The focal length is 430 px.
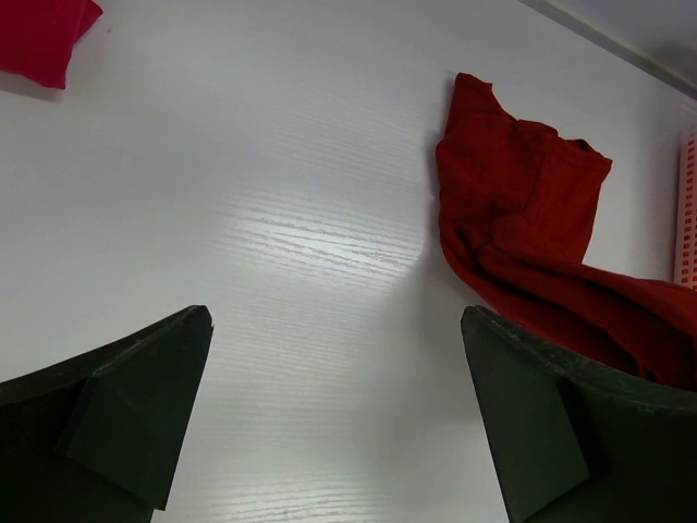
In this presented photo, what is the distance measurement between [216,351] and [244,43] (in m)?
0.232

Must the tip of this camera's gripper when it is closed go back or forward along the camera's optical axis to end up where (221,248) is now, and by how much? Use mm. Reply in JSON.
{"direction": "forward", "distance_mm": 152}

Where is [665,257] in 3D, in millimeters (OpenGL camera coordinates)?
(380, 12, -510)

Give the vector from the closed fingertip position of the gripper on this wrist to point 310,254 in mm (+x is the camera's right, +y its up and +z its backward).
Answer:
(-25, 26, -179)

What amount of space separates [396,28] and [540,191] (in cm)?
19.8

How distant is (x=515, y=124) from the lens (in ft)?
1.316

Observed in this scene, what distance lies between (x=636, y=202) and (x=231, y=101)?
0.467 meters

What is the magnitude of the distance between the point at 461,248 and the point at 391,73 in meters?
0.167

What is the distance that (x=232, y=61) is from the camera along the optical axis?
0.319 meters

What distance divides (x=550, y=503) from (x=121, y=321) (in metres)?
0.264

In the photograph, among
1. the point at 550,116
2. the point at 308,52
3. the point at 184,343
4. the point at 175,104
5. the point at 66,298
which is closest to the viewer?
the point at 184,343

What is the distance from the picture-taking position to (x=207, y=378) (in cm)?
28.8

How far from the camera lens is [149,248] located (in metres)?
0.282

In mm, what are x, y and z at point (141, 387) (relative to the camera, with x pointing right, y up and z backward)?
(-50, -29, -101)

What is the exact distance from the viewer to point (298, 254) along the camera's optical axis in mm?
324

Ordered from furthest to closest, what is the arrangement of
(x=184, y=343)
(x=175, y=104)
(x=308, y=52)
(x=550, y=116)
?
(x=550, y=116) > (x=308, y=52) > (x=175, y=104) > (x=184, y=343)

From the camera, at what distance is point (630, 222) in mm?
490

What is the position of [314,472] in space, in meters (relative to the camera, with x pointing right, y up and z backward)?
(-0.027, -0.150, -0.311)

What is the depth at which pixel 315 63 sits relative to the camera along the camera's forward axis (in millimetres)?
347

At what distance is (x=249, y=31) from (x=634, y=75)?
18.67 inches

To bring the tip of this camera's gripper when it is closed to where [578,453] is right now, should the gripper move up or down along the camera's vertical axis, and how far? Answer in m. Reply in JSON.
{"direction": "down", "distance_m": 0.017}

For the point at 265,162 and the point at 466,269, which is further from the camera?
the point at 466,269

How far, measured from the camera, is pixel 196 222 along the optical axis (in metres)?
0.296

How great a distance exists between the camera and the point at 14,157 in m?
0.257

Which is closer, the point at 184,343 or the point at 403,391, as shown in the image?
the point at 184,343

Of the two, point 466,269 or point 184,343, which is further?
point 466,269

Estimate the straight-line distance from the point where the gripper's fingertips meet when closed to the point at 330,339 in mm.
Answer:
182
